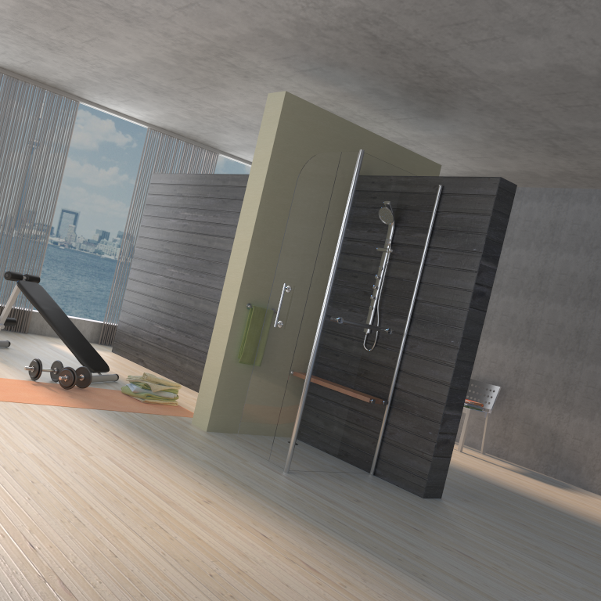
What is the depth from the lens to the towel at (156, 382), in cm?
575.5
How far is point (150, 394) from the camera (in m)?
5.699
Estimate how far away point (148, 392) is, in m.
5.723
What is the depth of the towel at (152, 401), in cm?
574.4
